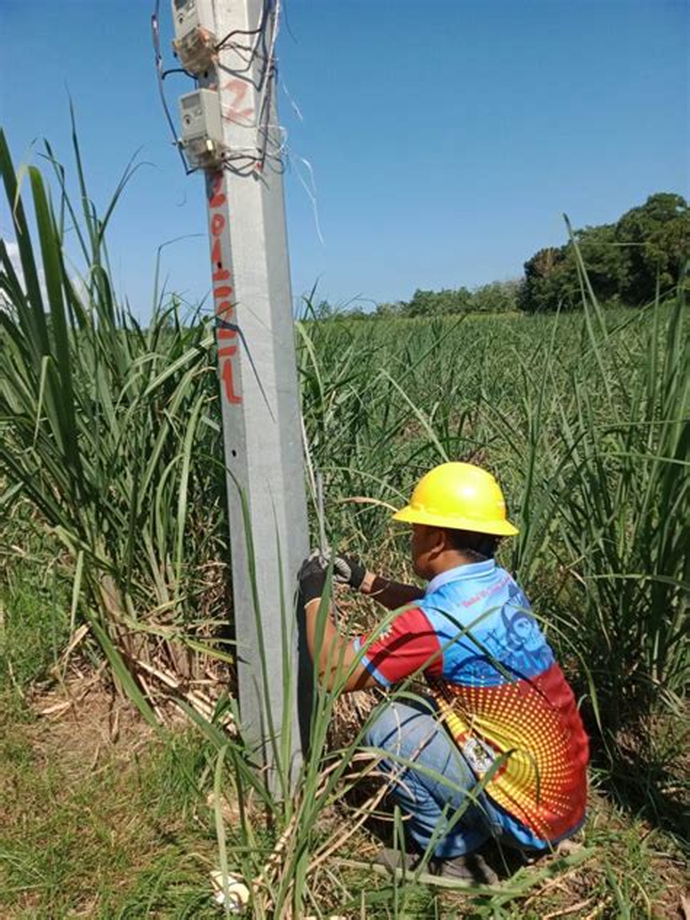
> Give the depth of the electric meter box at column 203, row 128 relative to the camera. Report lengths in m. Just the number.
1.83
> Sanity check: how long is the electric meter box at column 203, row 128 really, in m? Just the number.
0.18
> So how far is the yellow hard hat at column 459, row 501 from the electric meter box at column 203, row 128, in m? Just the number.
1.08
